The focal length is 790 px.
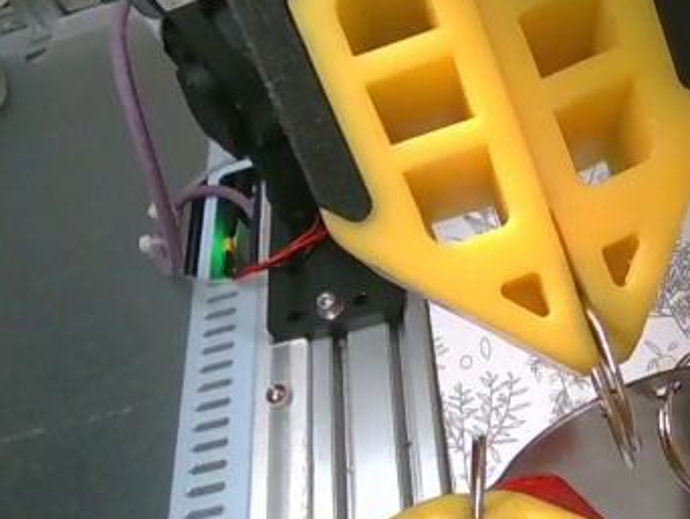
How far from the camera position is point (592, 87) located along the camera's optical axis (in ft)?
0.286

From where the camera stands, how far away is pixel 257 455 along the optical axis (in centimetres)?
37.8

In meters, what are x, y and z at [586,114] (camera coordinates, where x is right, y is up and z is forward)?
(0.029, 0.017, 0.091)

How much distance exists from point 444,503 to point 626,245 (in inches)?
1.46

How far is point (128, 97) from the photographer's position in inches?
14.13

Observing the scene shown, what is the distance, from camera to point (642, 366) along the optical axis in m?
0.331

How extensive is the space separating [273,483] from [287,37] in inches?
12.01

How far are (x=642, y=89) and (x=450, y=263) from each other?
0.030 m

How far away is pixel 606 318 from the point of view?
9.3 cm

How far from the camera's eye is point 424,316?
39.0cm

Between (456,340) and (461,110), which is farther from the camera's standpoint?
(456,340)

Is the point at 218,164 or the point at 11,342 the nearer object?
the point at 11,342

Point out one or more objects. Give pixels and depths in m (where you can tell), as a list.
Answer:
- keyring (620, 392)
- aluminium rail (362, 417): 0.370 m

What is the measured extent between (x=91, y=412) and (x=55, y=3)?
0.428 metres

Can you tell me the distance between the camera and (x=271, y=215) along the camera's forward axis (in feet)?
1.532

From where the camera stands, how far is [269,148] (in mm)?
373

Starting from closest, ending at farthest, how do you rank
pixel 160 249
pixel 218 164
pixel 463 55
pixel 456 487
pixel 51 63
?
1. pixel 463 55
2. pixel 456 487
3. pixel 160 249
4. pixel 218 164
5. pixel 51 63

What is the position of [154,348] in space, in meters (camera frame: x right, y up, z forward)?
(-0.099, -0.047, 0.441)
